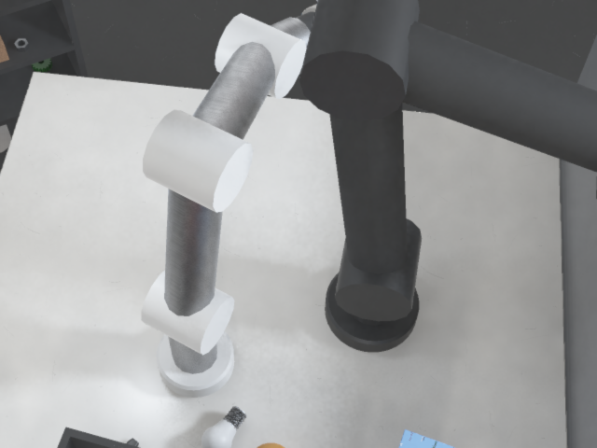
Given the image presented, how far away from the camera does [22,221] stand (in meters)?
1.58

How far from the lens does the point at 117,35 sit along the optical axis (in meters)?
2.58

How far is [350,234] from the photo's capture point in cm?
127.5

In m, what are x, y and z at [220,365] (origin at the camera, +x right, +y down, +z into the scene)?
(-0.111, 0.201, 1.421)

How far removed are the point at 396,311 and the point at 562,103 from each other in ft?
1.44

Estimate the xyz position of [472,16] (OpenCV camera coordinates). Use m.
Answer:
(0.460, -0.549, 2.649)

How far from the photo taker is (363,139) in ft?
3.56

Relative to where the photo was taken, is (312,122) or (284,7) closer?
(312,122)

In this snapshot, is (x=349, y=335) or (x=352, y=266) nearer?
(x=352, y=266)

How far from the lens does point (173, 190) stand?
1.11 metres

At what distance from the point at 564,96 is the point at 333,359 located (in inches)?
23.20

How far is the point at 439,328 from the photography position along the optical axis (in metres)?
1.50

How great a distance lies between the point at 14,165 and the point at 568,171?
0.90 metres

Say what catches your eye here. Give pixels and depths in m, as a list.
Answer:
- bulb [224, 429]: 1.370 m

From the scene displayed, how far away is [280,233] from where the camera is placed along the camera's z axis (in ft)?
5.17

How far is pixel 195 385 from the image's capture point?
1.40m

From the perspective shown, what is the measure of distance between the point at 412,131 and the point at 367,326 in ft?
1.29
